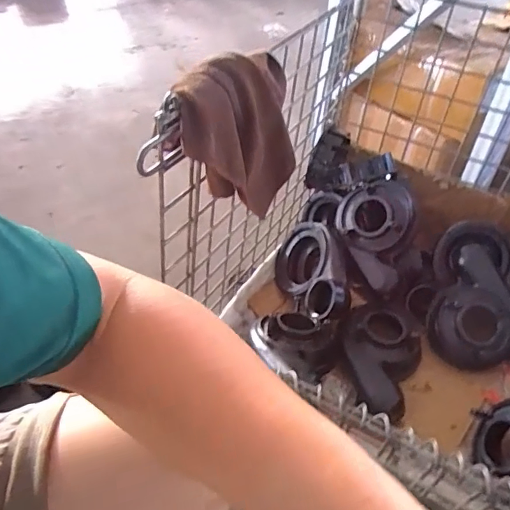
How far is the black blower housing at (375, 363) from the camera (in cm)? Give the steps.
Edge pixels: (391, 306), (391, 421)
Actual span ≈ 19.7 cm
Apparent span = 421 − 306 = 115 px
Focal length ≈ 450 px
Depth = focal length × actual span / apparent span = 450 × 19.7 / 115 = 77.1 cm
